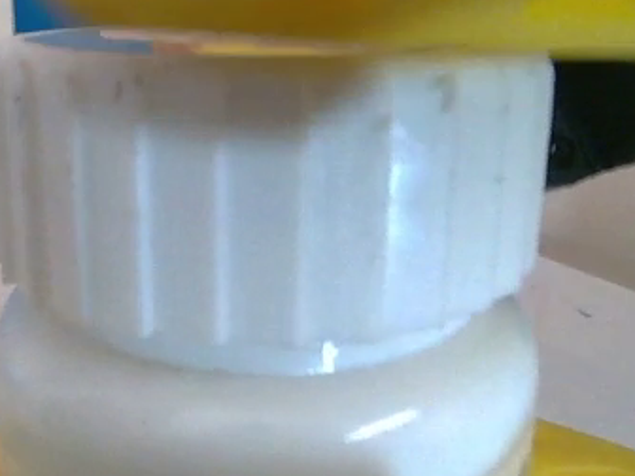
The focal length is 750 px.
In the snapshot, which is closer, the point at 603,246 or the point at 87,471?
the point at 87,471

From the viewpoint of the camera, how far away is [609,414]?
0.492 metres

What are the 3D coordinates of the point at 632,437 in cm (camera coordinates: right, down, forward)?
(18.8, 11.8, 47.9)

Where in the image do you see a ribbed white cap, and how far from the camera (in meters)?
[263, 203], 0.046 meters

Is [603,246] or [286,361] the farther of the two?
[603,246]

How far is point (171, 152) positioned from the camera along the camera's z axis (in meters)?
0.045

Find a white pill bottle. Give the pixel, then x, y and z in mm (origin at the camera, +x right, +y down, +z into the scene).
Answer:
[263,467], at (-4, 15, 49)

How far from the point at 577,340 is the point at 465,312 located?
1.750 ft

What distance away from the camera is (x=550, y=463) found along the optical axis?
0.250 feet

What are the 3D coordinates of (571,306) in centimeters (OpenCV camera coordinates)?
(19.1, 5.1, 59.1)

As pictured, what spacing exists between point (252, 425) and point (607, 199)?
0.665 meters

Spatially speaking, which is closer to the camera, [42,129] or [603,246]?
[42,129]

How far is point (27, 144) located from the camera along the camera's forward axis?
0.163 feet

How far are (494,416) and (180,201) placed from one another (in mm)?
28

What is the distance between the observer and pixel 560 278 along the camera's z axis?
2.047 feet

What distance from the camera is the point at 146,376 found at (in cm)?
5.1

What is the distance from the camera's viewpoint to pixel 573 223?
685 mm

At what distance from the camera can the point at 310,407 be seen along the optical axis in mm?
50
